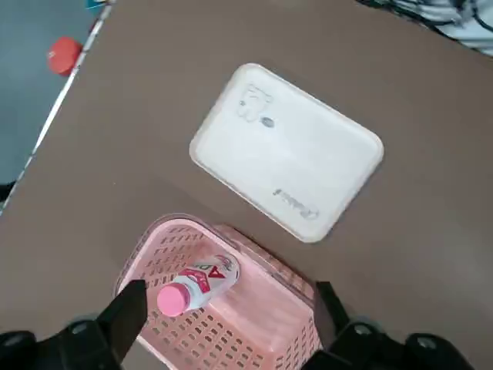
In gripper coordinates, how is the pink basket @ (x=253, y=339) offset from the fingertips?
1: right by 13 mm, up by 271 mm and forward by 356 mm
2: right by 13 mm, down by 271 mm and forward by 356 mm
2: right by 13 mm, down by 271 mm and forward by 356 mm
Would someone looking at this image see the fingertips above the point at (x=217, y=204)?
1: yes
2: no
2: no
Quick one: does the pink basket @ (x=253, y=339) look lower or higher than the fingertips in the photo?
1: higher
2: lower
2: lower
